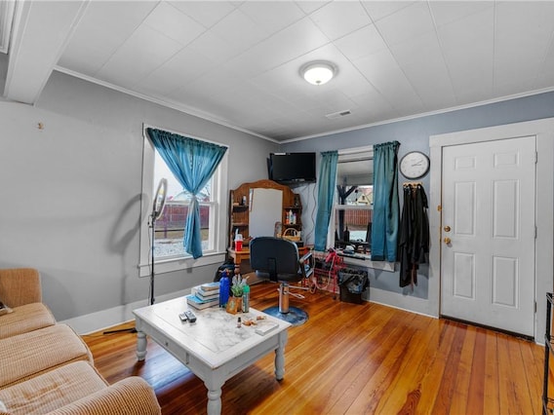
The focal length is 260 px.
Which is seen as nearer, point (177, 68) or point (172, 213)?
point (177, 68)

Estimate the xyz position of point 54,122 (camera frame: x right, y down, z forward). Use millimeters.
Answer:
(-2015, -776, 2428)

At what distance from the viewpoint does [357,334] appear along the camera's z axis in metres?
2.55

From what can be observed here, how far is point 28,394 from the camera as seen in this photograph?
1192 millimetres

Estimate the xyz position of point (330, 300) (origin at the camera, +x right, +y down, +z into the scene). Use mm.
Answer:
(735, 1269, 3457)

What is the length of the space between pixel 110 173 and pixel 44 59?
121cm

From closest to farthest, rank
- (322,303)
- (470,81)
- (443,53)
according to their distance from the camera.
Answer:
(443,53)
(470,81)
(322,303)

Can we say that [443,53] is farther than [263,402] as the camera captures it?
Yes

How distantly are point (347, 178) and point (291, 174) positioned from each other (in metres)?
0.93

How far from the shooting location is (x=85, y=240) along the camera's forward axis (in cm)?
260

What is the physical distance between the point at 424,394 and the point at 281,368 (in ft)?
3.30

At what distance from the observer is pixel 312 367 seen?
78.9 inches

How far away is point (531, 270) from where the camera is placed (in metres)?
2.47

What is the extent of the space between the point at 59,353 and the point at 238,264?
223 centimetres

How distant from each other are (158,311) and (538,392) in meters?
2.82

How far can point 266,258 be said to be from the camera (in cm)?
287

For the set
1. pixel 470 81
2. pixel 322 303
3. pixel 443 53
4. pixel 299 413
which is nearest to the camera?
pixel 299 413

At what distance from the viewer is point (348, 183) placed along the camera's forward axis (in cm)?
405

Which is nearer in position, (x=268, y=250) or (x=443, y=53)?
(x=443, y=53)

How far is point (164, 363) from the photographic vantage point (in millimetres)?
2059

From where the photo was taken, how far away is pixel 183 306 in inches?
84.2

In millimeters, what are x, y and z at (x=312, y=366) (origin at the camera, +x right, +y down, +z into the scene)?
(288, 1263, 2016)

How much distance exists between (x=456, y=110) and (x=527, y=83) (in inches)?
25.8
